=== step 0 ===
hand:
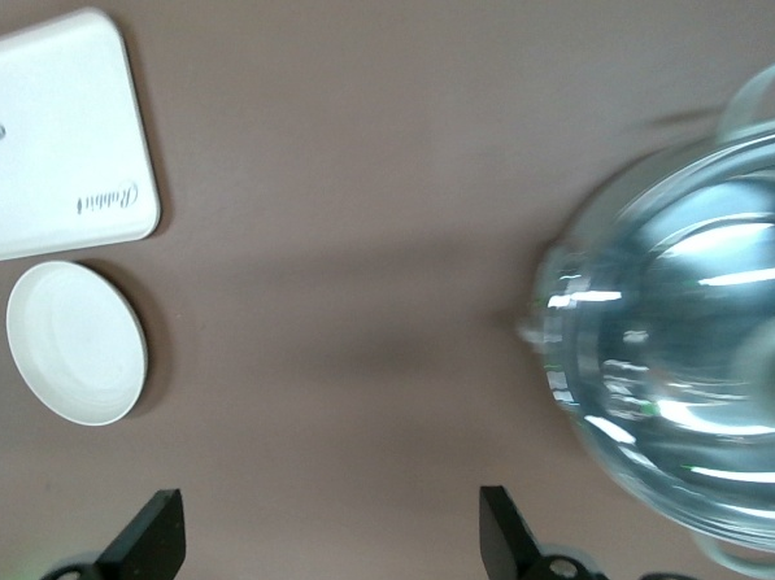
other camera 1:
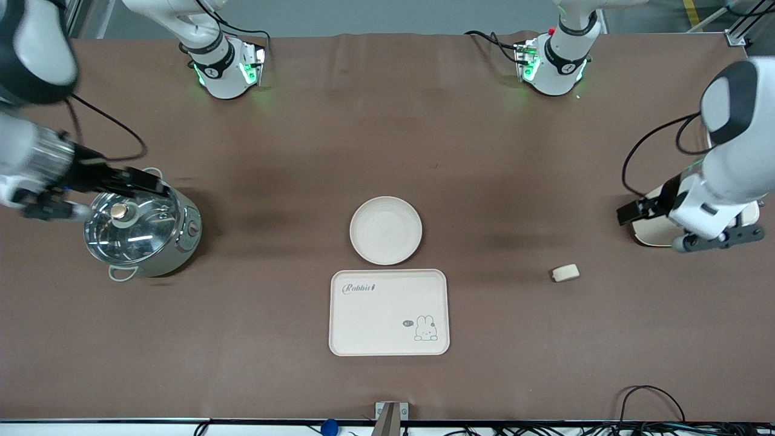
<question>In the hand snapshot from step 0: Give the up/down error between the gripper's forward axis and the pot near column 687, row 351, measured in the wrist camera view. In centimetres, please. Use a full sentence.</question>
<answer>Seen from the wrist camera, the pot near column 687, row 351 sits off the gripper axis vertically, at 0.9 centimetres up.</answer>
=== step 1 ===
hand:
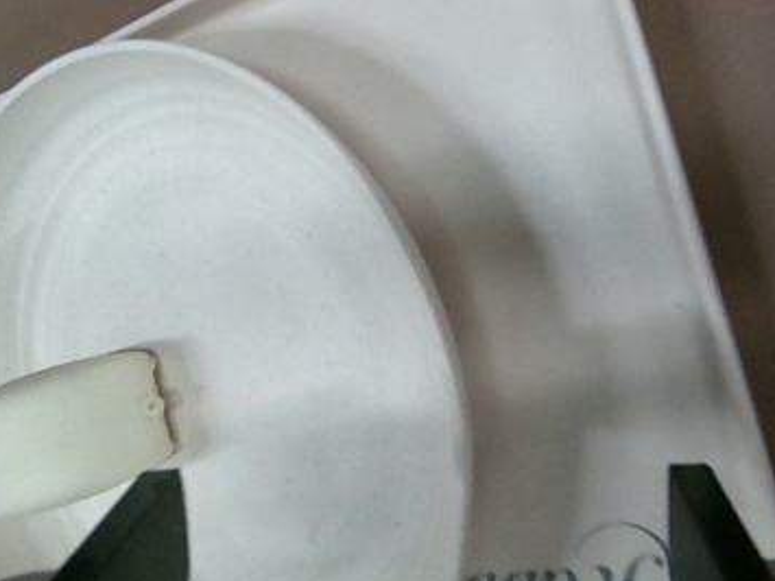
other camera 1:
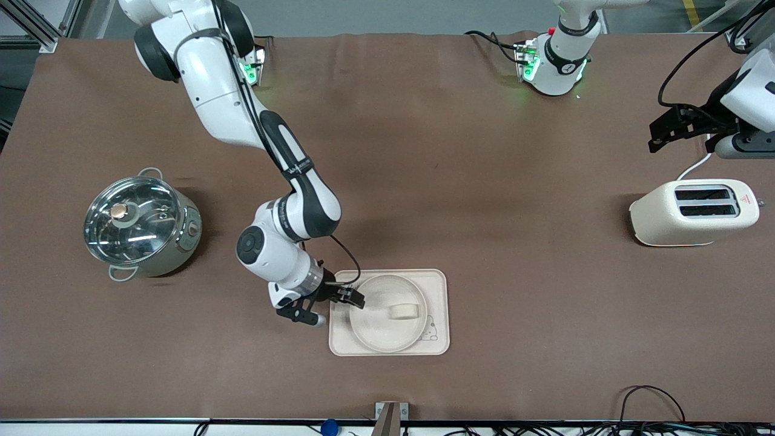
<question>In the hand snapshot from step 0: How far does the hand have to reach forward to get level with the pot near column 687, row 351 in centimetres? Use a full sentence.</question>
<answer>In the gripper's forward direction, the gap from the tips to the pot near column 687, row 351 measures 19.8 centimetres.</answer>
